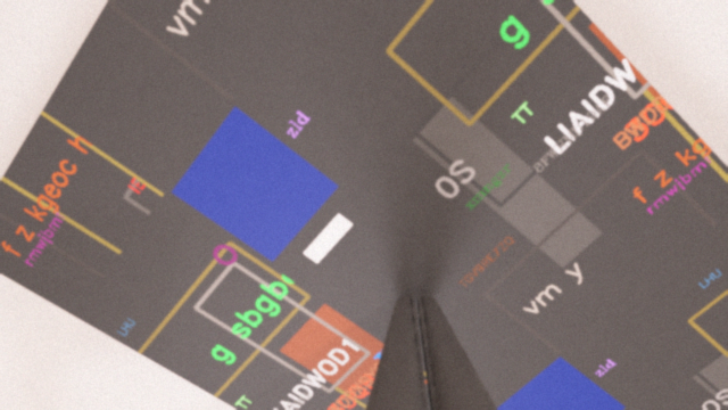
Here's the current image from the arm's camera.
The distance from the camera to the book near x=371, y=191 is 0.124 m.
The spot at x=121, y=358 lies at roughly 0.167 m from the camera.
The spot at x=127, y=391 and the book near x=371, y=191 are 0.120 m apart.
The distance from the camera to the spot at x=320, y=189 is 0.123 m.
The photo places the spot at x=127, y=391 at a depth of 0.173 m.
